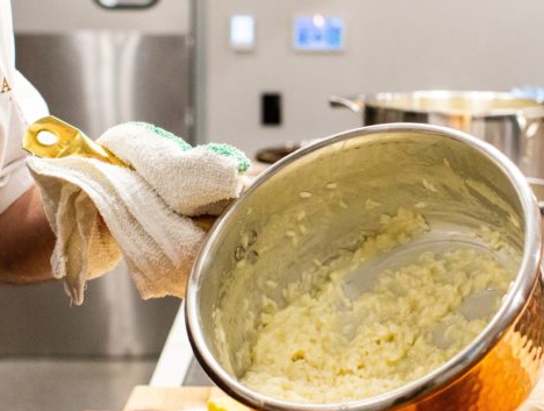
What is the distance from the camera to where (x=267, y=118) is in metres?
4.72

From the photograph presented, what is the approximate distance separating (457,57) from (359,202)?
348 centimetres

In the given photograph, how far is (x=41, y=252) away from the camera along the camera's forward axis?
1719 millimetres

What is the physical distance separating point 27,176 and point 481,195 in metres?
0.81

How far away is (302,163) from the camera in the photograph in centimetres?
130

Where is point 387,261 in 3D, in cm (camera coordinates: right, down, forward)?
(14, 7, 136)

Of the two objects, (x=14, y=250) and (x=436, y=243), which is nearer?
(x=436, y=243)

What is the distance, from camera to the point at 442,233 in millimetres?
1343

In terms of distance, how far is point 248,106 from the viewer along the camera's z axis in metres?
4.73

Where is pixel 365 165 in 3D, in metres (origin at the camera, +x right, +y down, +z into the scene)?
(0.11, -0.05, 1.34)

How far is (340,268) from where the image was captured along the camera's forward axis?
1366 mm

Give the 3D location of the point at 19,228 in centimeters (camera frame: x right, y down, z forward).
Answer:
(-40, 4, 173)

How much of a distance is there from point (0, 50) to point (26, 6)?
3.13 metres

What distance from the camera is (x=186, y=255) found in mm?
1318

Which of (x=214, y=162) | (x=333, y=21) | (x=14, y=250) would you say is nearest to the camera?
(x=214, y=162)

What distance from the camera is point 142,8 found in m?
4.71

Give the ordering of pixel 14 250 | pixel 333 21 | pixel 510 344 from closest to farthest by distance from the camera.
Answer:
pixel 510 344 < pixel 14 250 < pixel 333 21

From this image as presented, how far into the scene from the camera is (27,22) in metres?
4.71

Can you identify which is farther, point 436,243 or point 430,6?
point 430,6

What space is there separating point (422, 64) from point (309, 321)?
11.7ft

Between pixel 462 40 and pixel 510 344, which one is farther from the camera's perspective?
pixel 462 40

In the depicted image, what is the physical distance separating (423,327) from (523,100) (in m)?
1.58

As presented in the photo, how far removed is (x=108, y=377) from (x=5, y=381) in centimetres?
44
